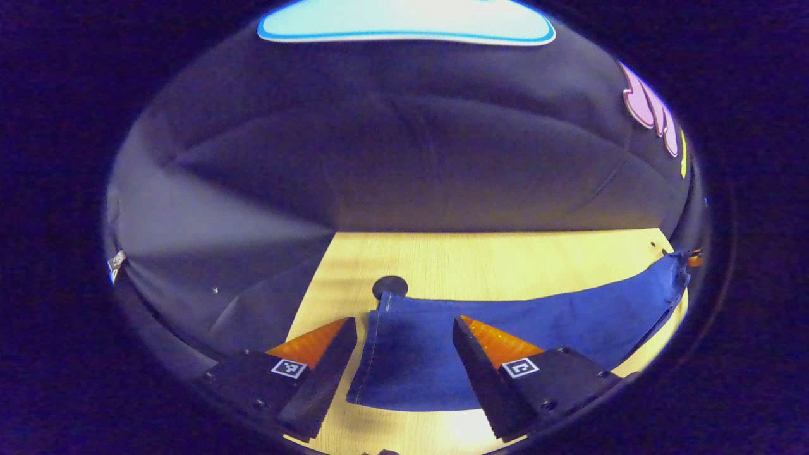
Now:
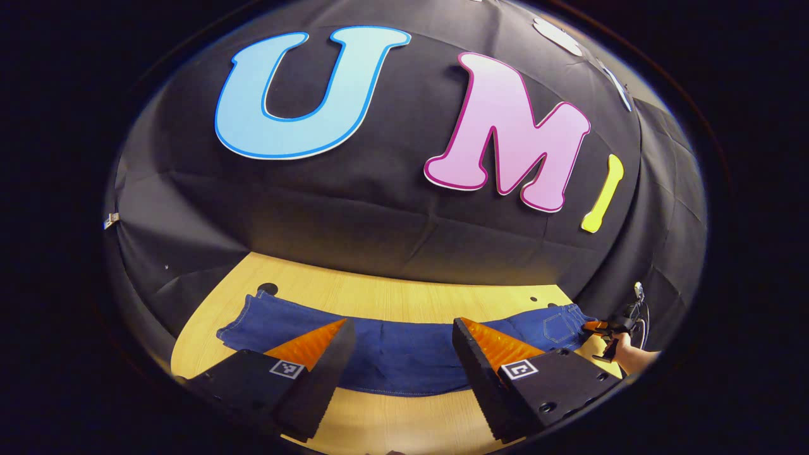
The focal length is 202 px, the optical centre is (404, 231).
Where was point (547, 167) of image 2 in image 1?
out of view
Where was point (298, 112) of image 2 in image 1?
out of view
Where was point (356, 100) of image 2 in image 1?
out of view
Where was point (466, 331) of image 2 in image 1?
on the gripper
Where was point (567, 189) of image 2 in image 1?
out of view
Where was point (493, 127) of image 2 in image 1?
out of view
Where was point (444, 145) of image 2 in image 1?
out of view
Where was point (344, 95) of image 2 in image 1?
out of view
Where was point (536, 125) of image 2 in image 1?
out of view
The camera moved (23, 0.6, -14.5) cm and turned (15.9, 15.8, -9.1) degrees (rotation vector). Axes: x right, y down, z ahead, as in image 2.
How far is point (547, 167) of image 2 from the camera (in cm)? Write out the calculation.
Same point in image 1: out of view, so can't triangulate
Depth by eye: about 32.5 cm
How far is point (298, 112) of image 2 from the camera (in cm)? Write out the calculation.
Same point in image 1: out of view, so can't triangulate
Depth by eye: about 23.4 cm
